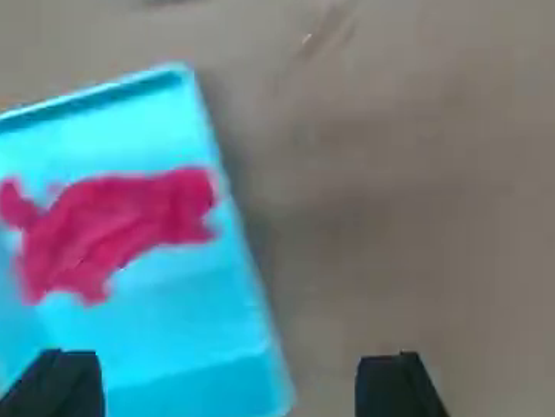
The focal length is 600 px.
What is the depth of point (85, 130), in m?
0.562
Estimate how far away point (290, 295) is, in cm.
61.2
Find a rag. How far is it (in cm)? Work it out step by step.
Position in the image: (108, 224)
Edge pixels: (20, 243), (213, 230)
Apparent size = sqrt((213 - 20)^2 + (243 - 230)^2) = 193 px
True size: about 18.1 cm
Distance from the camera = focal length * true size / apparent size = 600 * 18.1 / 193 = 56.3 cm
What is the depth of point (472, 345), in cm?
63.1
